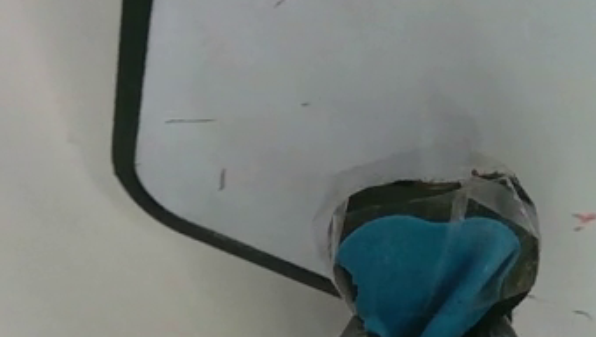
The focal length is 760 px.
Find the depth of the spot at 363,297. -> The camera is 0.119 m from the spot at 363,297.
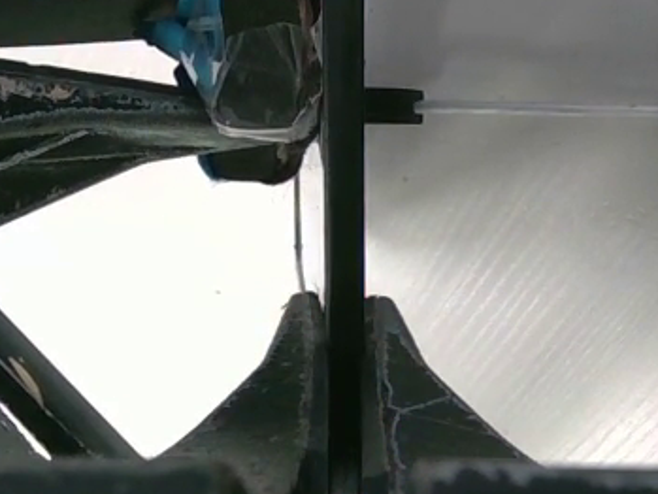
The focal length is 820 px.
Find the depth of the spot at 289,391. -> The camera is 0.097 m from the spot at 289,391.
